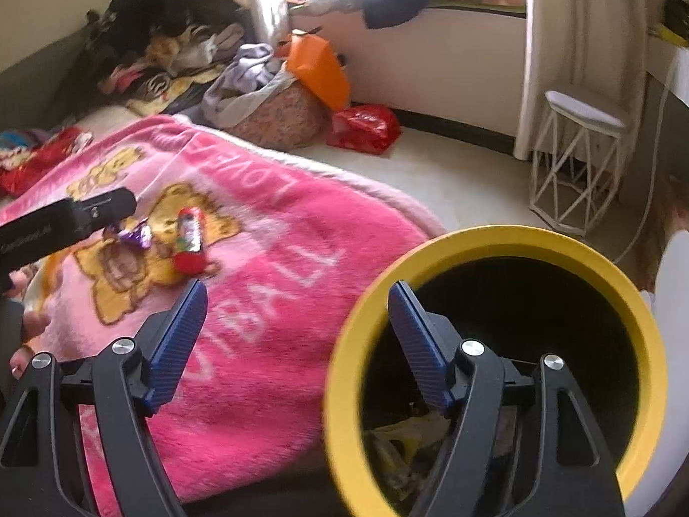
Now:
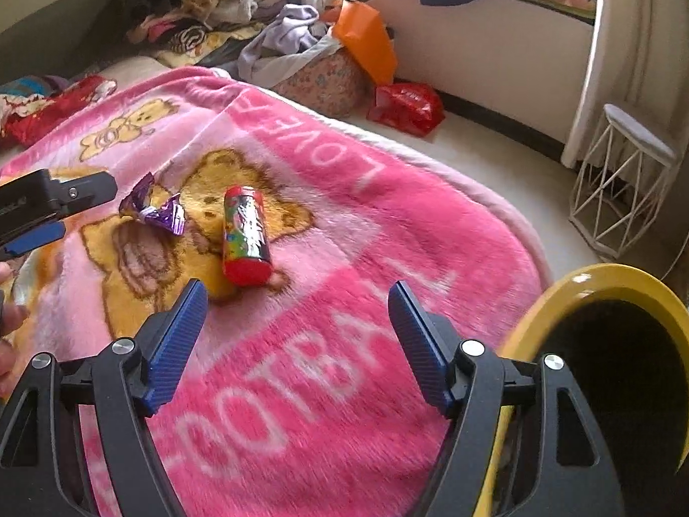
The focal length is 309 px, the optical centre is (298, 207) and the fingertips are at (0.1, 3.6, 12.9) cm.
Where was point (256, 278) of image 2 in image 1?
[196, 267]
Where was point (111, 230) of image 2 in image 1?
[97, 251]
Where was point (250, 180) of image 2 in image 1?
[197, 204]
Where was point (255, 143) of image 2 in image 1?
[202, 176]
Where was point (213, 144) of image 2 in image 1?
[171, 180]
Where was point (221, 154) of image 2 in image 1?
[177, 187]
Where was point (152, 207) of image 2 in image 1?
[127, 230]
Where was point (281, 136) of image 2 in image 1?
[221, 169]
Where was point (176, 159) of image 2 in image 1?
[144, 194]
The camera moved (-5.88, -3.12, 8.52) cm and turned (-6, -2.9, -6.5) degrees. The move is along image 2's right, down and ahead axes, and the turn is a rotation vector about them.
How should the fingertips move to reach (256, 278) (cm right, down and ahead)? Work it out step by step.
Same point in image 1: (196, 267)
Lens distortion: small
Without the rotation = (196, 267) rotated by (6, 2.9, 6.5) degrees = (210, 223)
Parallax in y = 223 - 278 = -55 px
Pixels from centre = 223 - 207 = 16 px
Depth = (focal length · move down - pixels from centre · move ahead) / parallax = (309 · (-3.12) - 16 · 8.52) / (-55) = (-964.08 - 136.32) / (-55) = -1100.4 / (-55) = 20.0 cm
Right of the camera = (x - centre x) · depth / focal length = (256 - 298) · 20.0 / 309 = -2.7 cm
Down from the camera = (y - centre y) · depth / focal length = (278 - 207) · 20.0 / 309 = 4.6 cm
Offset = (right, down, depth) - fingertips = (-2.7, 4.6, 20.0) - (0.1, 3.6, 12.9) = (-2.8, 1.0, 7.1) cm
Between the fingers? no
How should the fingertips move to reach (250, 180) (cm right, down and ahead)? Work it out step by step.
Same point in image 1: (197, 204)
Lens distortion: too large to triangulate
Depth by eye ≈ 30.0 cm
Right of the camera = (x - centre x) · depth / focal length = (250 - 298) · 30.0 / 309 = -4.7 cm
Down from the camera = (y - centre y) · depth / focal length = (180 - 207) · 30.0 / 309 = -2.6 cm
Offset = (right, down, depth) - fingertips = (-4.7, -2.6, 30.0) - (0.1, 3.6, 12.9) = (-4.8, -6.2, 17.1) cm
Between the fingers? no
